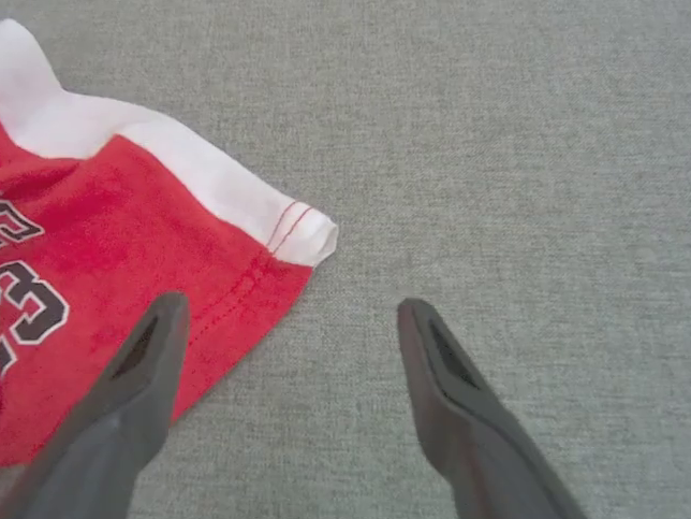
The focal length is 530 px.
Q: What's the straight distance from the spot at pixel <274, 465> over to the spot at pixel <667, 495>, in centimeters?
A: Roughly 9.6 cm.
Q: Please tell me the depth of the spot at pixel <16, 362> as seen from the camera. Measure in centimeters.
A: Roughly 13.1 cm.
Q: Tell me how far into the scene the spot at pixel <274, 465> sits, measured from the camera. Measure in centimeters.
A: Roughly 13.8 cm.
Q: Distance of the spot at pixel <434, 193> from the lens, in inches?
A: Roughly 6.9 in.
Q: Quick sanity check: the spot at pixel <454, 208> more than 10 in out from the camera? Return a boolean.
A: False
